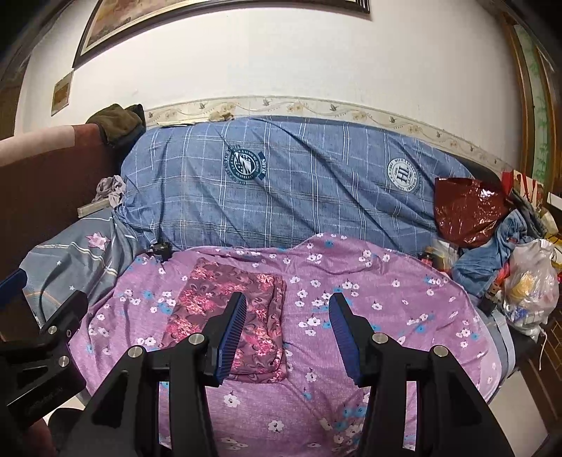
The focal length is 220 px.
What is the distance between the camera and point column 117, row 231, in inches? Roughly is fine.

22 inches.

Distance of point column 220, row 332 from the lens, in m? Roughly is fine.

0.08 metres.

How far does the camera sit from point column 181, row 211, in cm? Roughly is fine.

66 centimetres.

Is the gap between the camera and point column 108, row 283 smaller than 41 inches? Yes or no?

Yes.

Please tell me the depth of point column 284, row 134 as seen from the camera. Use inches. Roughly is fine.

26 inches.

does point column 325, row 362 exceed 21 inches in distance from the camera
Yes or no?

No.

